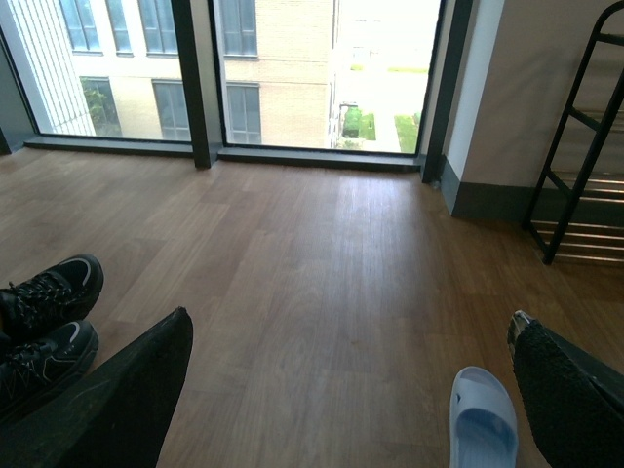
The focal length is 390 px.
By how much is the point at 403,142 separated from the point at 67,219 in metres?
1.235

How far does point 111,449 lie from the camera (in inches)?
2.65

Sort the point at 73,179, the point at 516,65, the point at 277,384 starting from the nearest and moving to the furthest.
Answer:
the point at 277,384 < the point at 516,65 < the point at 73,179

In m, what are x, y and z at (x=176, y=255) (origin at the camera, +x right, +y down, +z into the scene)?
(-0.333, 0.042, 0.960)

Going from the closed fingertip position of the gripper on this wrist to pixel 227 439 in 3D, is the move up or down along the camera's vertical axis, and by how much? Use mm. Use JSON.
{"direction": "down", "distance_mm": 276}

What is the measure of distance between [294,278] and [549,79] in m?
0.785

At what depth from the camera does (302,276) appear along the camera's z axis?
889mm

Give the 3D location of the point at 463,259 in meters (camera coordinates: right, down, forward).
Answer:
(0.369, 0.051, 0.945)

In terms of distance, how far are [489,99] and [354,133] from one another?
69.1 centimetres

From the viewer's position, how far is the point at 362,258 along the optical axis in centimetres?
94.8

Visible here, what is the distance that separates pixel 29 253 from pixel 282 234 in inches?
25.16

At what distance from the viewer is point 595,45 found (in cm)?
86.0

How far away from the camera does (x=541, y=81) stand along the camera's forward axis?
3.114 ft

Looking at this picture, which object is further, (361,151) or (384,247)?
(361,151)

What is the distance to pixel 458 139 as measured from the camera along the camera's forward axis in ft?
3.866

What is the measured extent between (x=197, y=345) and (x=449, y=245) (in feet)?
2.161

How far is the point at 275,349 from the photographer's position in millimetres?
716

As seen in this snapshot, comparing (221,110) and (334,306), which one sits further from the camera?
(221,110)

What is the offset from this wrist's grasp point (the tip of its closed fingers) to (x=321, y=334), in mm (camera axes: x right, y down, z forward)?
(9, 162, 643)

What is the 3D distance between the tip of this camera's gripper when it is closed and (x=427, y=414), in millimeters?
589

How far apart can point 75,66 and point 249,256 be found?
133.4cm

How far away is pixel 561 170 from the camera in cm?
106.0

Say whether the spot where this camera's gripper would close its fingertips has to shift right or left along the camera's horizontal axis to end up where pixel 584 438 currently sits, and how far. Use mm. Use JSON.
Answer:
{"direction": "right", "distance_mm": 43}

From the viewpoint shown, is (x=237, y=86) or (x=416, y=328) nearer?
(x=416, y=328)

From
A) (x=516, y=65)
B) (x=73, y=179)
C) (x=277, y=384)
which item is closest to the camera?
(x=277, y=384)

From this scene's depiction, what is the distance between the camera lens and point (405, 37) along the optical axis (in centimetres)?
139.9

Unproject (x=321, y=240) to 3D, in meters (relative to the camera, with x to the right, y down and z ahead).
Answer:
(0.024, 0.004, 1.019)
